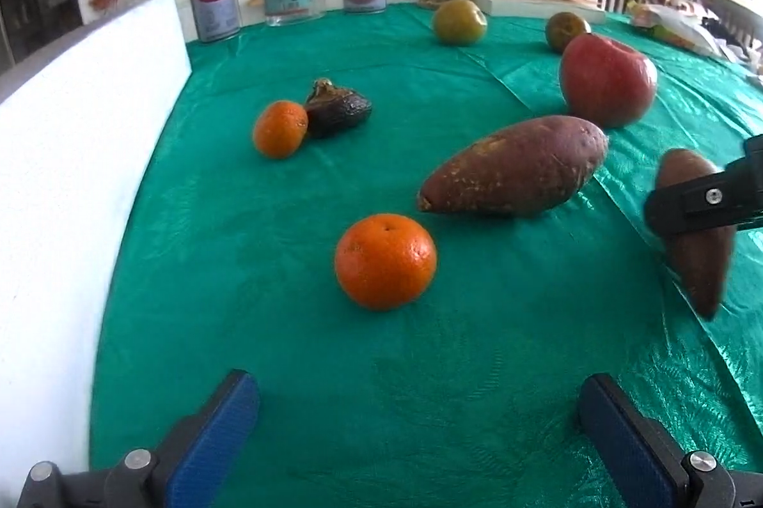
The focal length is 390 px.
Input: Any idea how far the red apple at <610, 82> is from the big sweet potato at <524, 169>, in centimetres?
Output: 11.5 cm
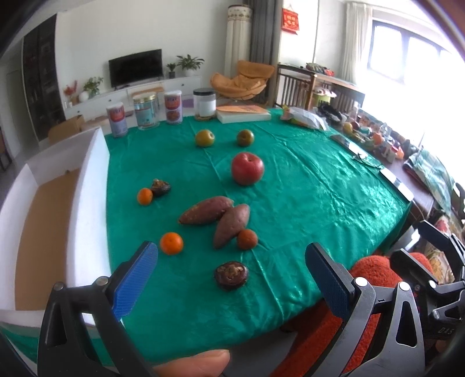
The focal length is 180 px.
Input: Any idea how far the big sweet potato at <234, 220> is from the orange fruit at <171, 244>, in centimetres?
Output: 10.0 cm
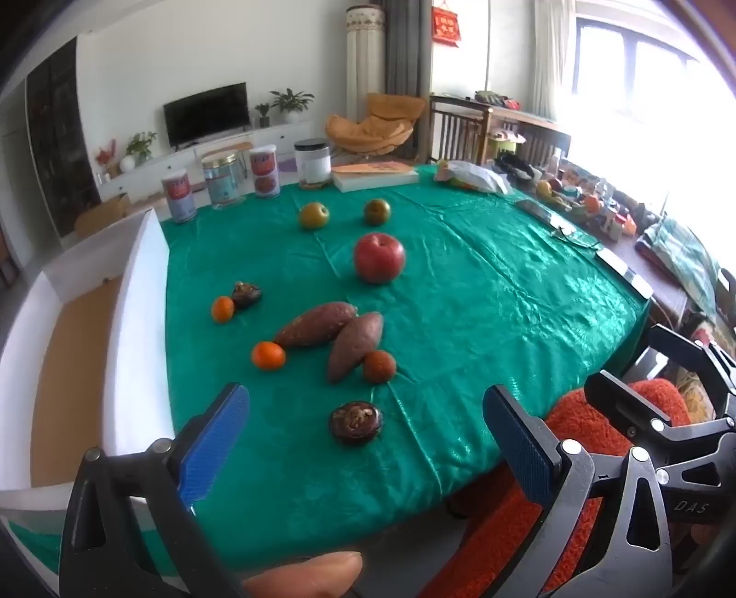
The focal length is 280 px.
Input: Any idea how far the white box at <144, 256> is from the big sweet potato at <359, 337>, in centimetres?
Output: 30.8 cm
